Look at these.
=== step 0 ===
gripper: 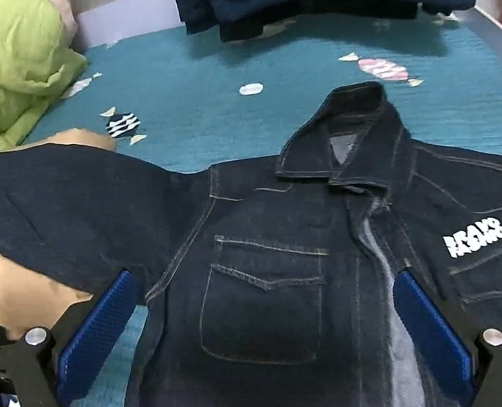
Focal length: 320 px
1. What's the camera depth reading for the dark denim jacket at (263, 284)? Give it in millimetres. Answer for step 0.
322 mm.
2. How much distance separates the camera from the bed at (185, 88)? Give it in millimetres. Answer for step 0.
612 mm.
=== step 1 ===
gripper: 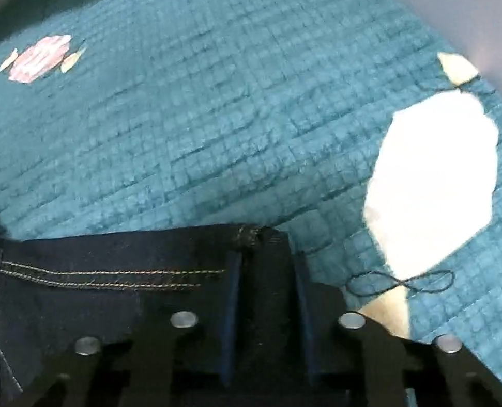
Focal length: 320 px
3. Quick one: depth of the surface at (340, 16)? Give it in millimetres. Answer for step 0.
711 mm.
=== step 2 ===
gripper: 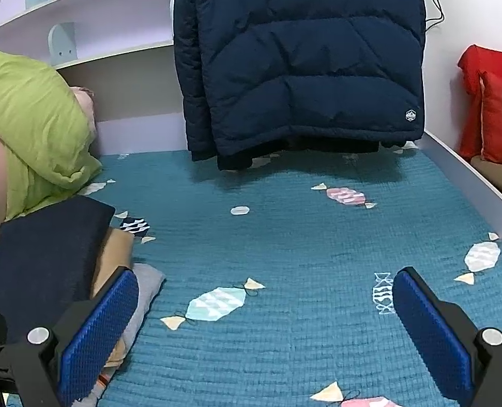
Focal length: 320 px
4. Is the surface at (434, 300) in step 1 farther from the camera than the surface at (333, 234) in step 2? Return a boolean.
False
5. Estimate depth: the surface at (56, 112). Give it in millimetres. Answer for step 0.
685 mm.
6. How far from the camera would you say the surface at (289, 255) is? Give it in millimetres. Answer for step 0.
339 mm.
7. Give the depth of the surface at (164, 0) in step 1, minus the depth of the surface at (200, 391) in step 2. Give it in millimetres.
-136 mm.
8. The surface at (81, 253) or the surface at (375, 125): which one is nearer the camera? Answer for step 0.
The surface at (81, 253).
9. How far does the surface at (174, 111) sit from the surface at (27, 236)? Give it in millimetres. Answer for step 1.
131 mm.
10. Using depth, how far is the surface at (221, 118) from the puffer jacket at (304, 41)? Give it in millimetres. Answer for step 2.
253 mm.
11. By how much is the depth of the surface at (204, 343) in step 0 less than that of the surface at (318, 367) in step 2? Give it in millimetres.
97 mm.
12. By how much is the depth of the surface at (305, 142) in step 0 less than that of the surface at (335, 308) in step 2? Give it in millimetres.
86 mm.
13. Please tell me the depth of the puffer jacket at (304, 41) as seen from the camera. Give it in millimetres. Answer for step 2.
628 mm.
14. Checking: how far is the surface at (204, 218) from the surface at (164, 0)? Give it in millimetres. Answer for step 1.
217 mm.
